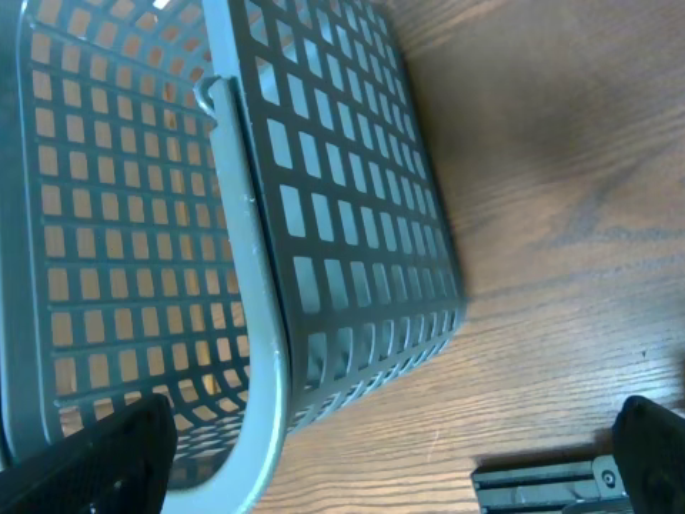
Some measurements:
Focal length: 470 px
closer to camera (the surface at (x=398, y=207) vs the surface at (x=550, y=142)): the surface at (x=398, y=207)
the surface at (x=156, y=401) to the surface at (x=217, y=490) straight line: 102 millimetres
depth of the surface at (x=411, y=331): 281 millimetres
viewer distance to the surface at (x=57, y=92): 358 millimetres
the surface at (x=156, y=401) z-depth: 95 millimetres
line length the surface at (x=398, y=207) to the surface at (x=411, y=331): 88 millimetres
the surface at (x=217, y=490) camera depth: 177 millimetres
the surface at (x=330, y=330) depth estimate: 198 millimetres
